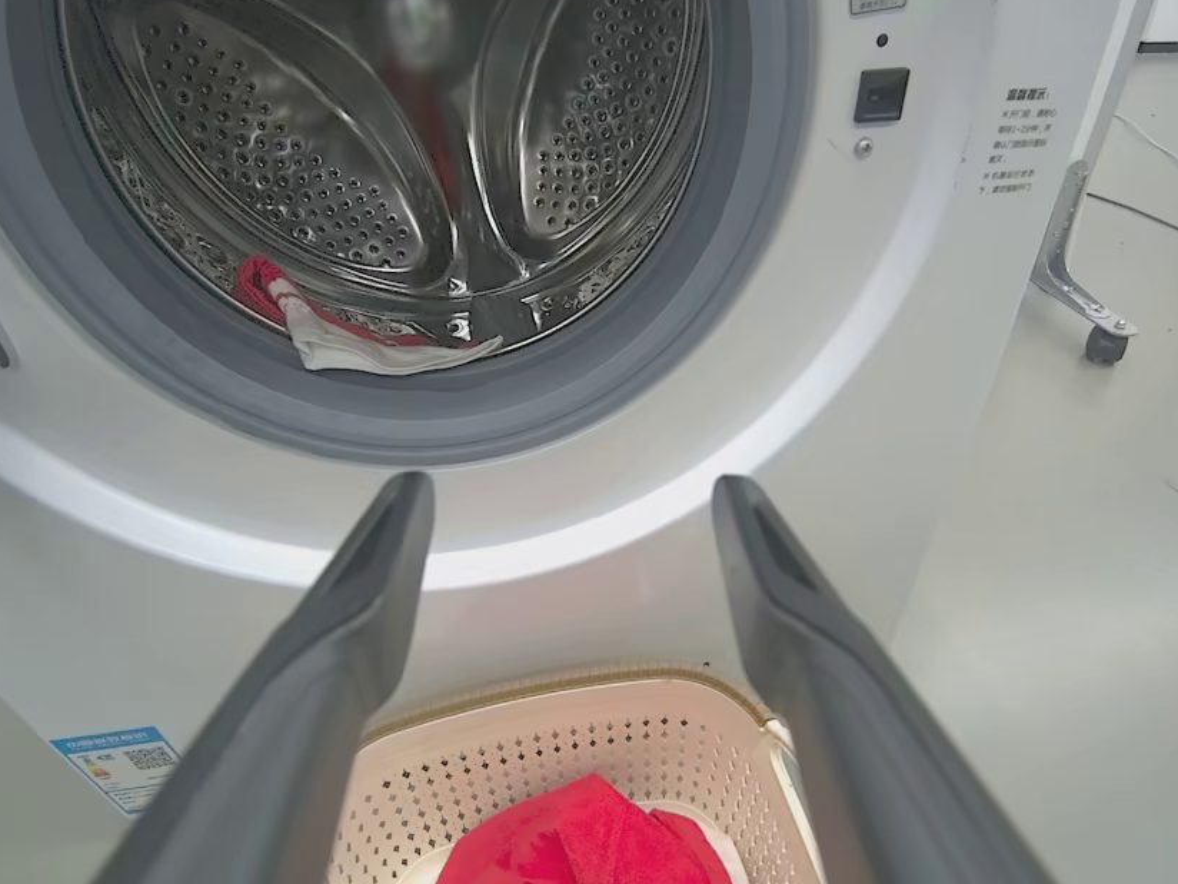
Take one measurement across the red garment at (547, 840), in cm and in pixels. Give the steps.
Physical size ≈ 15.7 cm
Endpoints: (459, 840), (706, 840)
Size in pixels = 706 − 459 = 247 px
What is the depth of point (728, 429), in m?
0.376
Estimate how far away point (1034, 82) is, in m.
0.277
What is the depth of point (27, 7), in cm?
23.0
